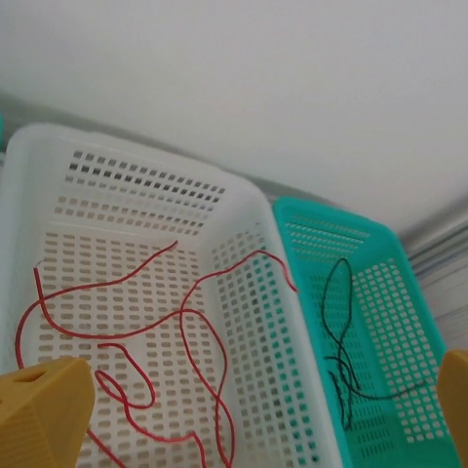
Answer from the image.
- approach-axis distance from the fingertips to the white basket at (92, 202) (mm): 290
- the white basket at (92, 202) side relative to gripper (left/right): left
